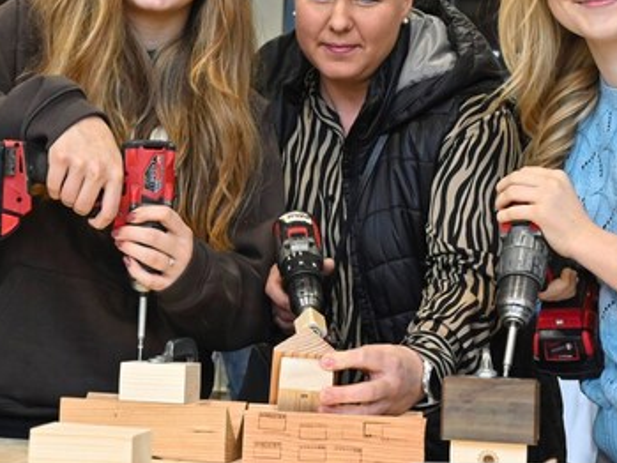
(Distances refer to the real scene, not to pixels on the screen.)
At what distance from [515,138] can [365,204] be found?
0.26 meters

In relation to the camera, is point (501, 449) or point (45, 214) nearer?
point (501, 449)

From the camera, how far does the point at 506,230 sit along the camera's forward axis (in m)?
1.71

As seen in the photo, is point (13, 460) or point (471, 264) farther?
point (471, 264)

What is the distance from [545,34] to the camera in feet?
6.31

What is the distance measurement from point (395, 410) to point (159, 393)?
32 centimetres

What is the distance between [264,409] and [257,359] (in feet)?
2.05

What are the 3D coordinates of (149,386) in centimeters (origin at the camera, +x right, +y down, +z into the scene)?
(-21, 20, 168)

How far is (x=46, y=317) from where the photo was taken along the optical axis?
1.87 m

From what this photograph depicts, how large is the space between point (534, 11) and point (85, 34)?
672 millimetres

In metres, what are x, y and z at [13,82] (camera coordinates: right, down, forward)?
(-0.46, -0.23, 1.98)

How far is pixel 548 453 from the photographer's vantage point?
2.00m

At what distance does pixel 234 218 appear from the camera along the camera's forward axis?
2.00m

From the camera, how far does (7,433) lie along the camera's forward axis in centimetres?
187

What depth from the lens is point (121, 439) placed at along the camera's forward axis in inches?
43.3

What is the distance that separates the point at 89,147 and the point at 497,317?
0.66m

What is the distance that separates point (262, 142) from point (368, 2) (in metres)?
0.28

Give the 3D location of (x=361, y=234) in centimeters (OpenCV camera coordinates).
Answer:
(8, 0, 207)

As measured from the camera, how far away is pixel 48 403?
185cm

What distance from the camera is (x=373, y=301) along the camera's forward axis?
81.3 inches
